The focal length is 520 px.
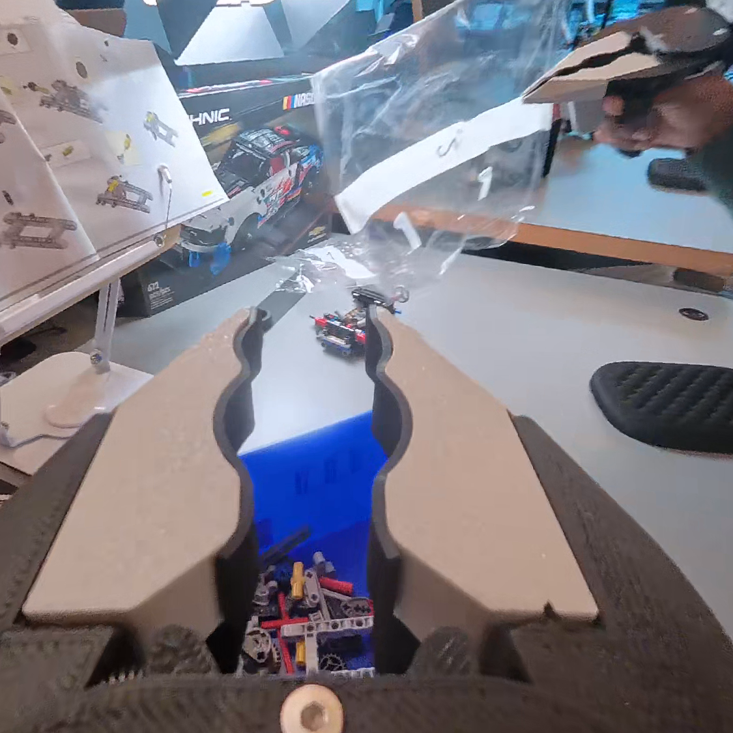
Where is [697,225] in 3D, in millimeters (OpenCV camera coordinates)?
(505, -222, 872)

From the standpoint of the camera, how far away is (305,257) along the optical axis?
818mm

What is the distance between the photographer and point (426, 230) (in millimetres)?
514

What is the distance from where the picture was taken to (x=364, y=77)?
408 millimetres

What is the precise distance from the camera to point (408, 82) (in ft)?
1.367

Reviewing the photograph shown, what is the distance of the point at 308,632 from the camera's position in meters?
0.338

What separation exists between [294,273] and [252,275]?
0.239 feet

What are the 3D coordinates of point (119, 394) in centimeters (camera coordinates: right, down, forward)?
(-26.9, 2.8, 53.9)

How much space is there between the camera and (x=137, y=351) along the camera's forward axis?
0.623m

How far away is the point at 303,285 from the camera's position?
0.754m

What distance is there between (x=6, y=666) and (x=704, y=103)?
59.7cm

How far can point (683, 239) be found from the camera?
32.21 inches

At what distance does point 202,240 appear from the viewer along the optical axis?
0.714 meters

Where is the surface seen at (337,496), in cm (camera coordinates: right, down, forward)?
(-2.6, 10.0, 40.7)
